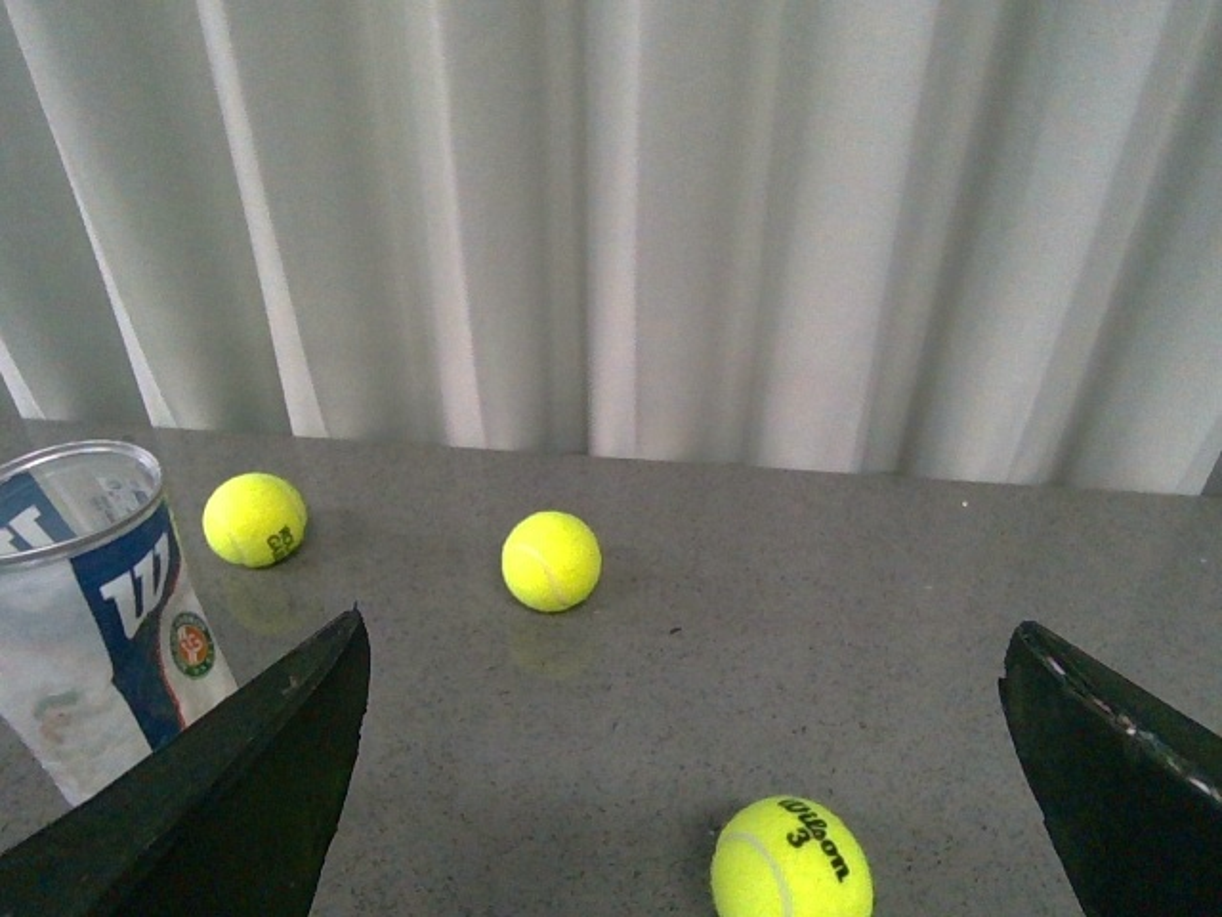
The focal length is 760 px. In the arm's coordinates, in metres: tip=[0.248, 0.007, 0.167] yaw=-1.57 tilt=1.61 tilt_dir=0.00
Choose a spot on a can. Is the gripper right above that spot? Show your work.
Can: at (84, 604)
Going straight down, the gripper lands: below the picture
Offset right in the picture ≈ -0.182 m
Offset up in the picture ≈ 0.117 m
Picture right, in the arm's axes = (cos(yaw), sin(yaw)) = (cos(-1.57), sin(-1.57)) = (0.001, -1.000)
Picture up, in the arm's axes = (-sin(yaw), cos(yaw)) = (1.000, 0.001)
Move = offset right × picture right + offset up × picture up = -0.182 × (0.001, -1.000) + 0.117 × (1.000, 0.001) = (0.117, 0.182) m
Goal = tip + move = (0.248, 0.007) + (0.117, 0.182) = (0.365, 0.189) m
Distance to move = √(0.117² + 0.182²) = 0.216 m
Lined up (within 0.02 m)? 0.216 ≥ 0.02, so no
